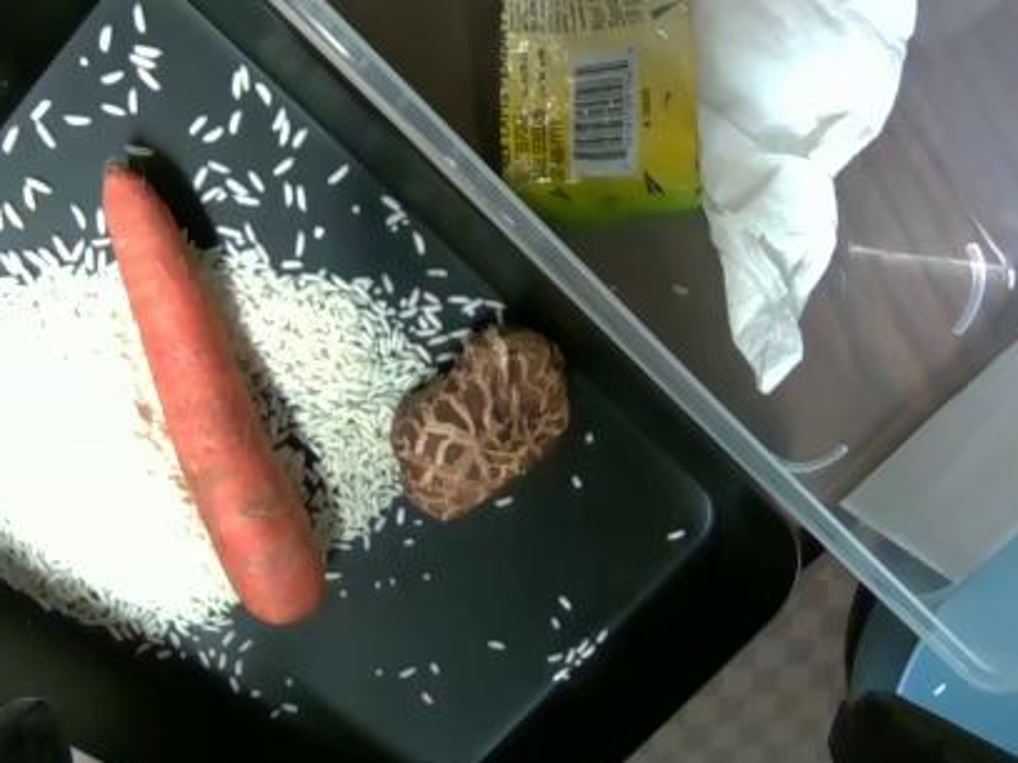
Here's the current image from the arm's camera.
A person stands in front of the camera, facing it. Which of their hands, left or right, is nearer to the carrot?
right
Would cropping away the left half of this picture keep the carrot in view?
no
